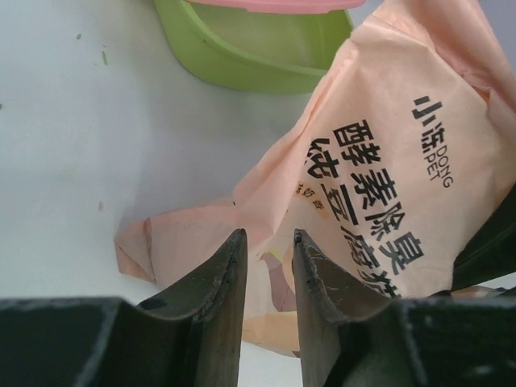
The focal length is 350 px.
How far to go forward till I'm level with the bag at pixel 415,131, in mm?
59 millimetres
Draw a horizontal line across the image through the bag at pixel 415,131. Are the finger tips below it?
yes
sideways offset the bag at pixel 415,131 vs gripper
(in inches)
3.0 inches right
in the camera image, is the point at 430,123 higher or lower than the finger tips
higher
